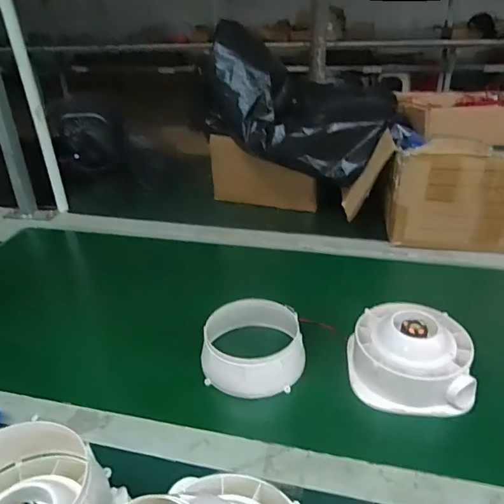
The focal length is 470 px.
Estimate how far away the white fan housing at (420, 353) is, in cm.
54.5
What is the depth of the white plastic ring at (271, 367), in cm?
55.7
